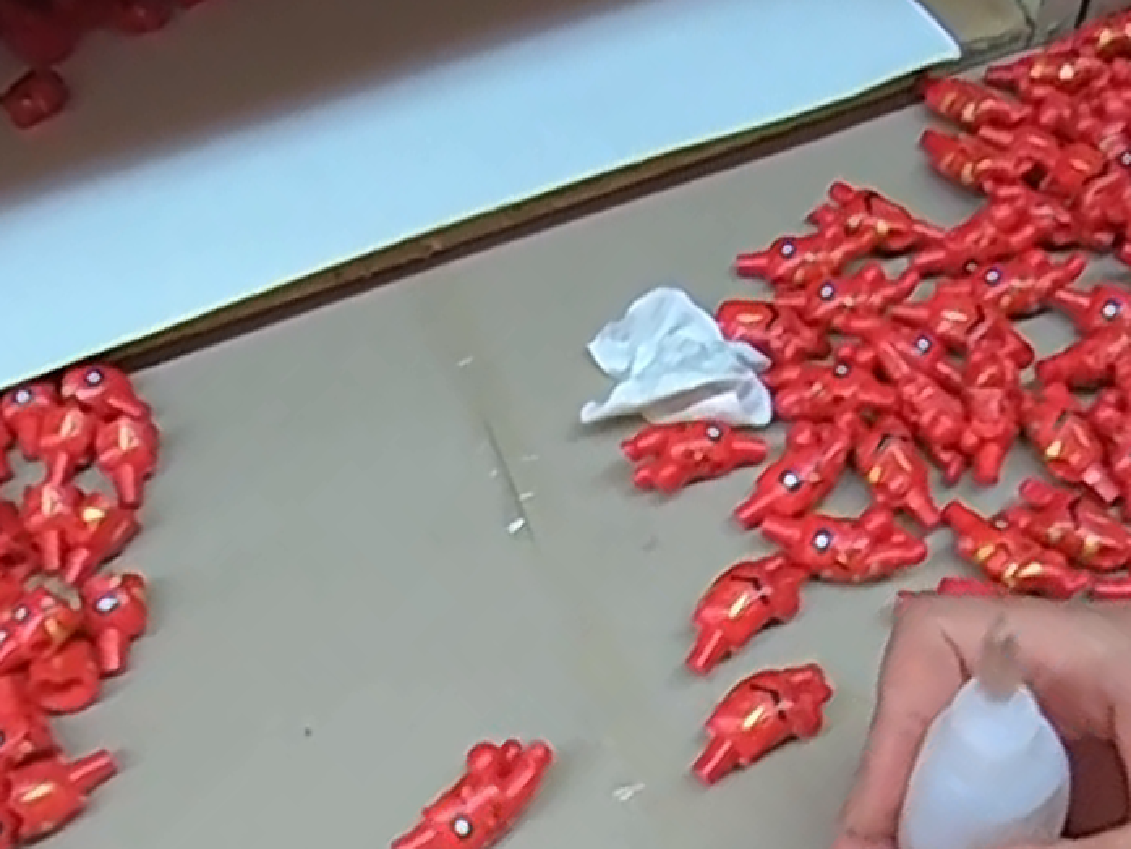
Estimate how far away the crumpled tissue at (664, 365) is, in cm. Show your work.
Edges: (591, 359), (768, 359)
Physical size ≈ 5.2 cm
Apparent size = 768 − 591 = 177 px
Focal length ≈ 1270 px
Depth = focal length × physical size ÷ apparent size = 1270 × 5.2 ÷ 177 = 37.3 cm
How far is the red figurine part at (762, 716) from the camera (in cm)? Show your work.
Edges: (697, 756), (833, 692)
Physical size ≈ 3.8 cm
Apparent size = √((833 − 697)² + (756 − 692)²) = 150 px
Depth = focal length × physical size ÷ apparent size = 1270 × 3.8 ÷ 150 = 32.2 cm
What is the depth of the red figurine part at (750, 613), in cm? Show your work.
Edges: (686, 659), (807, 580)
Physical size ≈ 3.8 cm
Apparent size = √((807 − 686)² + (659 − 580)²) = 145 px
Depth = focal length × physical size ÷ apparent size = 1270 × 3.8 ÷ 145 = 33.3 cm
